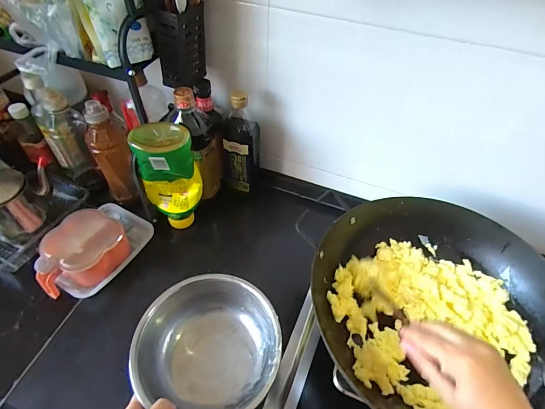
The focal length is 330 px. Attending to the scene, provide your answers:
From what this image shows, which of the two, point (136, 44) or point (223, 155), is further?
point (223, 155)

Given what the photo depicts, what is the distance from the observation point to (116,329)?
565 mm

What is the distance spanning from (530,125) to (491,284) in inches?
10.30

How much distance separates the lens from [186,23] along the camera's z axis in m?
0.515

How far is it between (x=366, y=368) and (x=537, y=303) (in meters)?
0.264

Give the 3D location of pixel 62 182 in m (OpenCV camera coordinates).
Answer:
(-0.496, -0.051, 0.783)

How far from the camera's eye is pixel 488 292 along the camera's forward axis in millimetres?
504

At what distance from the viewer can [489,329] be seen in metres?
0.471

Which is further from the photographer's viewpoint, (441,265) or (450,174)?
(450,174)

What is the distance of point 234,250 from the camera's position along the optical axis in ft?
2.617

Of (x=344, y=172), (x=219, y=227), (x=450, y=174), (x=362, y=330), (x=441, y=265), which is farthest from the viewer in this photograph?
(x=219, y=227)

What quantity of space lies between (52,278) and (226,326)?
308mm

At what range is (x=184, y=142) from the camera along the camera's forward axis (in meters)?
0.538

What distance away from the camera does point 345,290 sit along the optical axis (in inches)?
19.38

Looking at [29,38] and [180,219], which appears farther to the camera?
[180,219]

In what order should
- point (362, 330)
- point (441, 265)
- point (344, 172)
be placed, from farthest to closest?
1. point (344, 172)
2. point (441, 265)
3. point (362, 330)

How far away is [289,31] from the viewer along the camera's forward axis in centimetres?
55.6

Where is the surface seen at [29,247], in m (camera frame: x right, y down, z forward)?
(-0.459, 0.081, 0.628)

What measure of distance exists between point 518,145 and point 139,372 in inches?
26.92

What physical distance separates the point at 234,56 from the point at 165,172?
0.251 m

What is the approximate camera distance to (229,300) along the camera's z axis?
1.784 ft

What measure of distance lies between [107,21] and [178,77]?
13.2 cm

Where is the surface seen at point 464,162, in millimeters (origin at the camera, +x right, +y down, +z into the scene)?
(351, -76, 608)
